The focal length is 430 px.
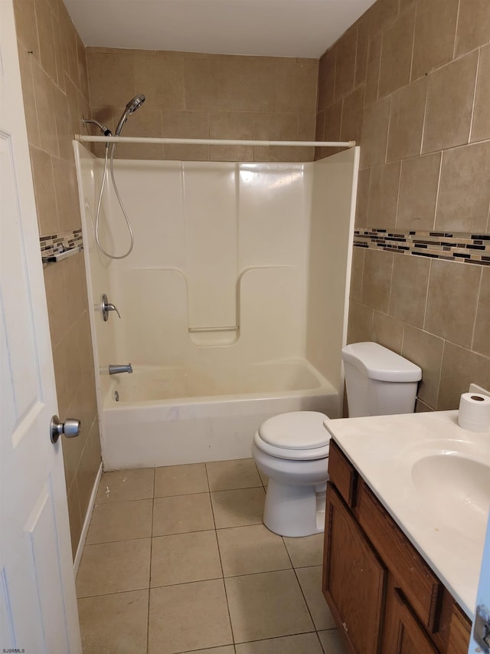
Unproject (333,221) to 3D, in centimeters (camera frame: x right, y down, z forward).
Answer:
(53, -63, 260)

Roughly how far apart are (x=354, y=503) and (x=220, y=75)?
2637 mm

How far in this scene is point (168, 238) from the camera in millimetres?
2922

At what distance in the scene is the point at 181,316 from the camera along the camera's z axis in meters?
3.03

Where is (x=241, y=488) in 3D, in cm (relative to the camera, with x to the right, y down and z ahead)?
(-2, 87, 231)

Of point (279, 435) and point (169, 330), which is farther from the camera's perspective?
point (169, 330)

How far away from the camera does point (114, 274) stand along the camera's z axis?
9.49ft

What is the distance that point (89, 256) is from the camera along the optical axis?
2289 mm

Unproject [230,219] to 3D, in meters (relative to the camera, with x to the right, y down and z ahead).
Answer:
(-0.10, -0.74, 2.96)

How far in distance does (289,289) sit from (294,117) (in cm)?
116

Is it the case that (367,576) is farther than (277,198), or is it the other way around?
(277,198)

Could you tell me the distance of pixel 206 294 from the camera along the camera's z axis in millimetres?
3061

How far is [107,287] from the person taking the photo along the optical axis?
9.01 feet

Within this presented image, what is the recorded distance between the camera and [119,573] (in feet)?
5.83

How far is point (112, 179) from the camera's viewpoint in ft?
8.62

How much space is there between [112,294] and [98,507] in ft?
4.43

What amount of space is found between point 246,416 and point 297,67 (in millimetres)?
2266

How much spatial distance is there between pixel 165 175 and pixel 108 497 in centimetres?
197

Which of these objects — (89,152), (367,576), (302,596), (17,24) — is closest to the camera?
(367,576)

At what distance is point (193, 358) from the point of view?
3090 mm

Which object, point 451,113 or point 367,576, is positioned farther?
point 451,113

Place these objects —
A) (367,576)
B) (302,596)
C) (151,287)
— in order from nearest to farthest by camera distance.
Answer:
(367,576) < (302,596) < (151,287)

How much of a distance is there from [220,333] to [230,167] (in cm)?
115
